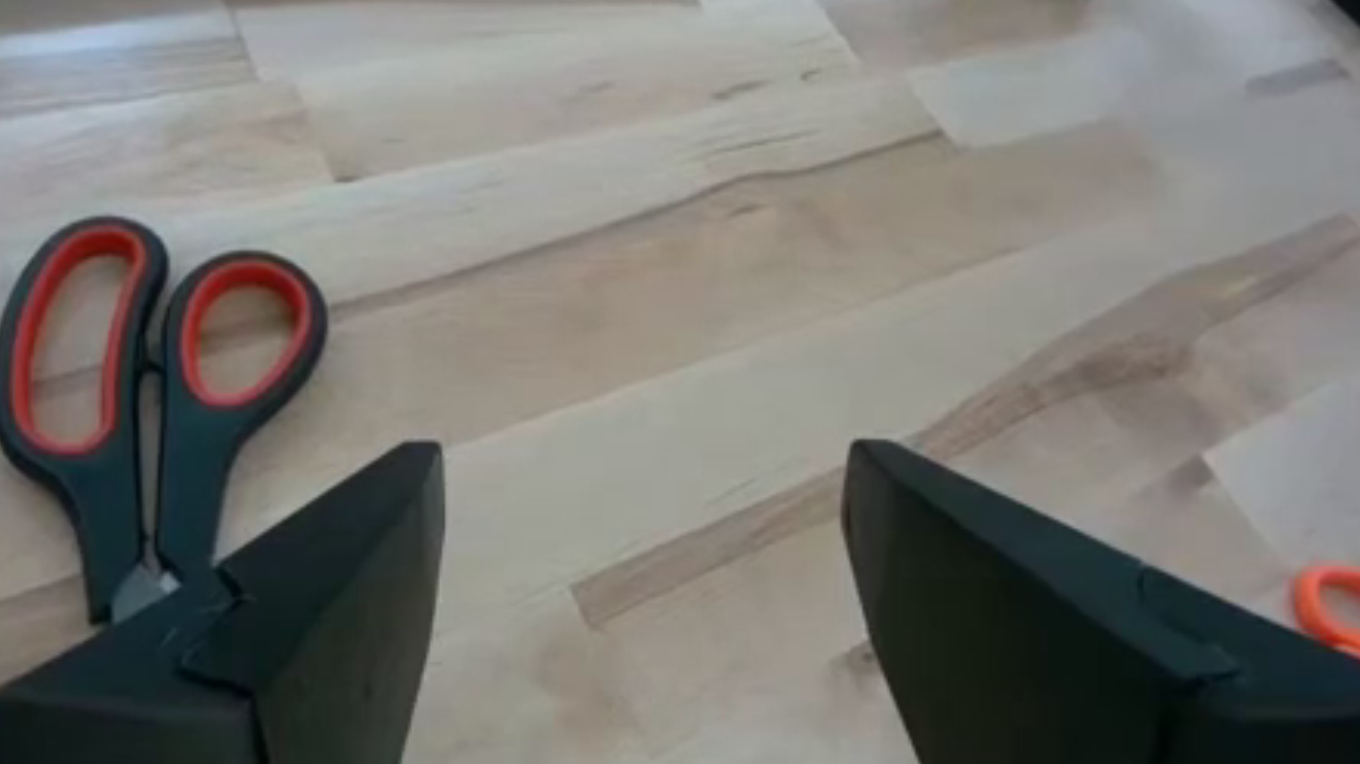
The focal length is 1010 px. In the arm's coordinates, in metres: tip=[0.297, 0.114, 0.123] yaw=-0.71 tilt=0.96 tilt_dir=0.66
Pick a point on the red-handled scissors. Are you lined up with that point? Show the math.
Red-handled scissors: pixel (81, 468)
Where the gripper would land, going straight down: (435, 724)
Error right in the picture ≈ -0.085 m
Error up in the picture ≈ 0.047 m
Picture right, in the arm's axes = (cos(yaw), sin(yaw)) = (cos(-0.71), sin(-0.71)) = (0.758, -0.652)
Picture up, in the arm's axes = (-sin(yaw), cos(yaw)) = (0.652, 0.758)
Move = error right * picture right + error up * picture up = -0.085 * (0.758, -0.652) + 0.047 * (0.652, 0.758) = (-0.034, 0.091) m
Target = tip + move = (0.297, 0.114) + (-0.034, 0.091) = (0.263, 0.205) m
Distance to move = sqrt((-0.034)^2 + 0.091^2) = 0.097 m
Lined up (within 0.02 m)? 0.097 >= 0.02, so no
